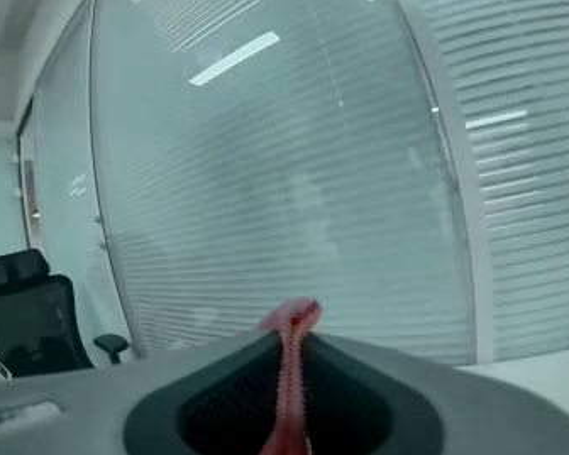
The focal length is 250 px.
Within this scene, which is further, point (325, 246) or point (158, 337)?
point (158, 337)

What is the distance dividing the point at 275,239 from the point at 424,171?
30.7 centimetres

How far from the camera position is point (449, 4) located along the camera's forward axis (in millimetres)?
292

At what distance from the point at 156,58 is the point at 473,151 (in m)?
0.824

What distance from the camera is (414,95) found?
357 mm

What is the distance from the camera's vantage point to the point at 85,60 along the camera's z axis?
824 mm

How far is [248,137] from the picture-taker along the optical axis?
510 millimetres

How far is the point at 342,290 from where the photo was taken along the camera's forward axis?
0.472m

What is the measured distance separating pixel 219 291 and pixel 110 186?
1.865ft

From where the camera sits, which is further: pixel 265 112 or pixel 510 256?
pixel 265 112

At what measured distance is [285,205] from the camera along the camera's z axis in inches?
19.55

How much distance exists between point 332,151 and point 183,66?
1.540 feet

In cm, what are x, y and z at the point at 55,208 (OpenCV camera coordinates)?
(-130.0, -7.3, 116.5)

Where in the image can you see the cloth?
[285, 444]

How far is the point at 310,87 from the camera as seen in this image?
0.432 metres

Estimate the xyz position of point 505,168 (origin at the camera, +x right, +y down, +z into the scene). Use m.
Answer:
(0.340, -0.083, 0.310)

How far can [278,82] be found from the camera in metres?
0.458

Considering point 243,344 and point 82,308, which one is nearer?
point 243,344
